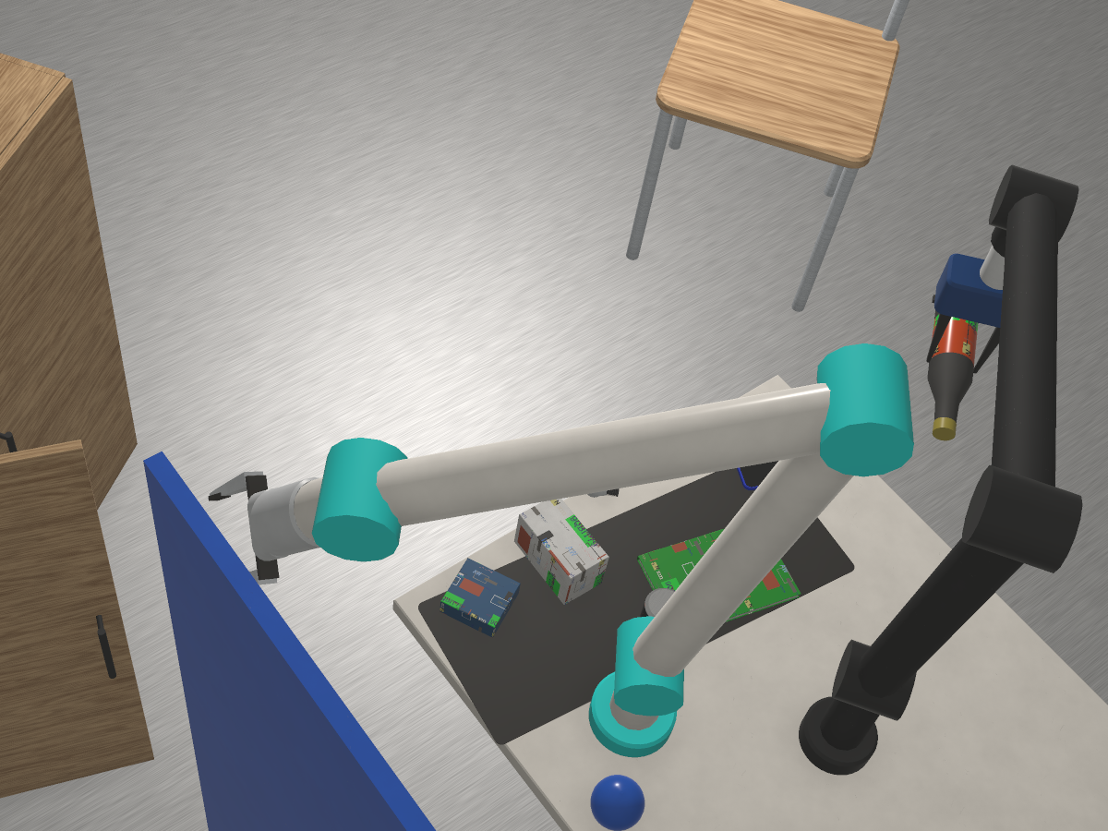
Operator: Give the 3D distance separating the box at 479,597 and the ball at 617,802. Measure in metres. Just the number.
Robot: 0.34
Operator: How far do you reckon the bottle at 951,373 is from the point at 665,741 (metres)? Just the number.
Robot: 0.63
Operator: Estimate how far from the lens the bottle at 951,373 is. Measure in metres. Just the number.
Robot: 2.01
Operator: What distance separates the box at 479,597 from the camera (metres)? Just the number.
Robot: 1.97
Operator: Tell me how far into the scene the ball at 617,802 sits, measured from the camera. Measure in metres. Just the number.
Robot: 1.79
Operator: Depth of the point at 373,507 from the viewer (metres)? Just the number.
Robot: 1.42
